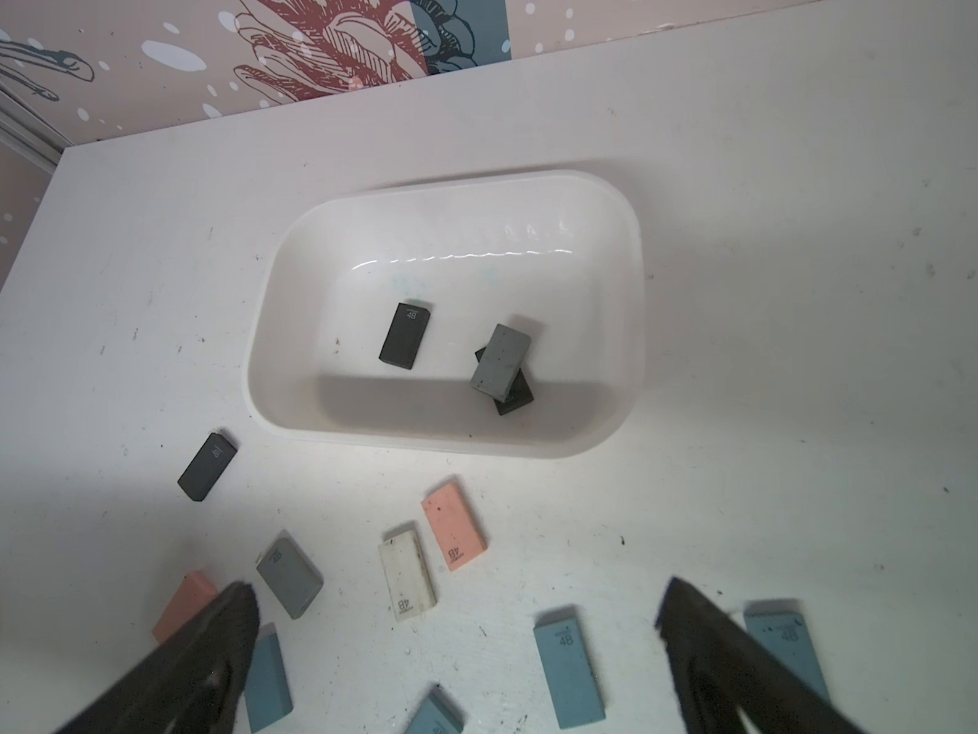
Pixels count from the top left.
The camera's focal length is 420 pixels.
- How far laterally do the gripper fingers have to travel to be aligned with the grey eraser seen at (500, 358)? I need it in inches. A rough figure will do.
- Roughly 1in to the right.
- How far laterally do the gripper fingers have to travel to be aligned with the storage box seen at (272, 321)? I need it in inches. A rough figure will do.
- Roughly 5in to the left.
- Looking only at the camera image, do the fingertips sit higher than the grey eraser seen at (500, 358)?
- No.
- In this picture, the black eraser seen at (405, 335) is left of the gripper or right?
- Left, as far as I can tell.
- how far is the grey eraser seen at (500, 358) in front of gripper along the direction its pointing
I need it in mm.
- I'd say 185mm.
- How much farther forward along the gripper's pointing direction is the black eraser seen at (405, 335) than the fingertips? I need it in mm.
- It's 224mm.
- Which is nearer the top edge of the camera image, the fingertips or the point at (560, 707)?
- The fingertips are closer to the top edge than the point at (560, 707).
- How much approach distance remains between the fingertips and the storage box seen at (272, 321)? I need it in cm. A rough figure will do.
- About 21cm.
